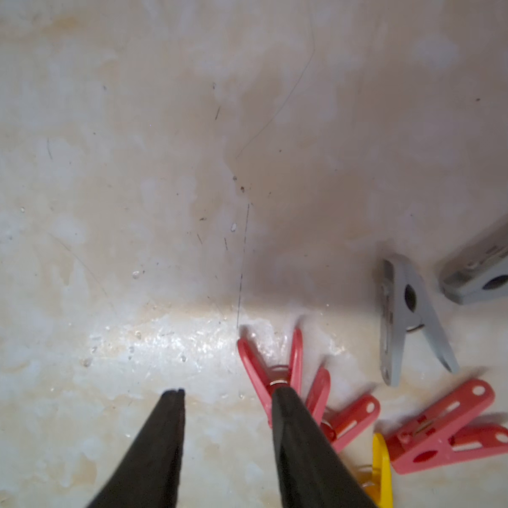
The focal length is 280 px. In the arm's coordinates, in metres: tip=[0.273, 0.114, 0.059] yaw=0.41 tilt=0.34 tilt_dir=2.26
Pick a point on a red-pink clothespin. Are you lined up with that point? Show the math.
Red-pink clothespin: pixel (296, 363)
Where the gripper would land: (243, 346)
Offset right in the image ≈ 0.026 m
Offset up in the image ≈ -0.006 m
Image right, in the arm's axes = (cos(yaw), sin(yaw)) = (cos(0.41), sin(0.41)) = (0.917, 0.399)
Image up, in the arm's axes = (-sin(yaw), cos(yaw)) = (-0.399, 0.917)
Move = offset right · image right + offset up · image up = 0.026 · (0.917, 0.399) + (-0.006) · (-0.399, 0.917) = (0.026, 0.005) m
Target = tip + move = (0.273, 0.114) + (0.026, 0.005) = (0.299, 0.119) m
Length of the move = √(0.026² + 0.005²) = 0.026 m
Lined up (within 0.02 m)? 0.026 ≥ 0.02, so no
